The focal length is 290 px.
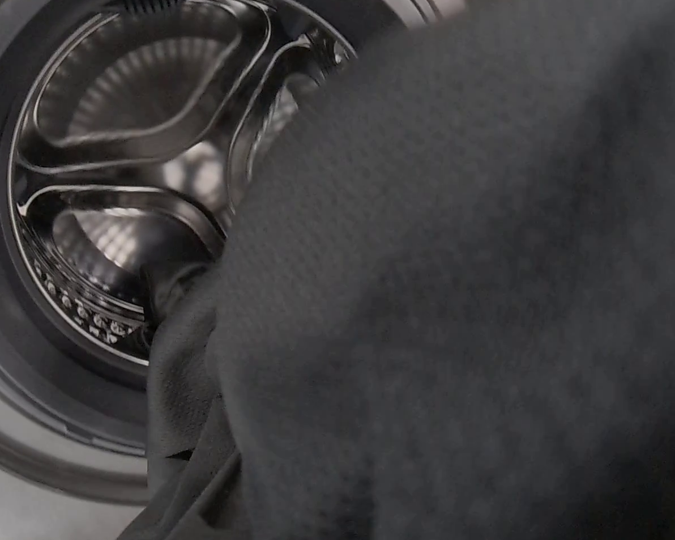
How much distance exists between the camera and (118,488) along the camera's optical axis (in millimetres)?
149

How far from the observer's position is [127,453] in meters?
0.14

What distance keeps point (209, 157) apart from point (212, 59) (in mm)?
134

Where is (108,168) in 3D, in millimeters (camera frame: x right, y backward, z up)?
(-290, -295, 132)

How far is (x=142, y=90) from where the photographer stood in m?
0.28

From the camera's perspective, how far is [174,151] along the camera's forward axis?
1.060 feet

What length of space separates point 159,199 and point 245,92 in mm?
188

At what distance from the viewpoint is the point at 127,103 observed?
0.28 metres

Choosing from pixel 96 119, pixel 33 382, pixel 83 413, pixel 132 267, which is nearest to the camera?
pixel 33 382

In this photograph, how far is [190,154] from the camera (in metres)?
0.34

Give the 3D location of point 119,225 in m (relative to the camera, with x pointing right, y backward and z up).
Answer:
(-0.300, -0.337, 0.062)

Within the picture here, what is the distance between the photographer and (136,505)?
15.9 centimetres

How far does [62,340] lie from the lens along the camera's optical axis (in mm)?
144

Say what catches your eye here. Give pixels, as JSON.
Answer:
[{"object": "garment", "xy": [520, 306]}]

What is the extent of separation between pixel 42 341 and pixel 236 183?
1.026 ft

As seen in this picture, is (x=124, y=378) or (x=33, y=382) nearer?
(x=33, y=382)

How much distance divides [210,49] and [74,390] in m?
0.41

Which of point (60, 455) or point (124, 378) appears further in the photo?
point (124, 378)
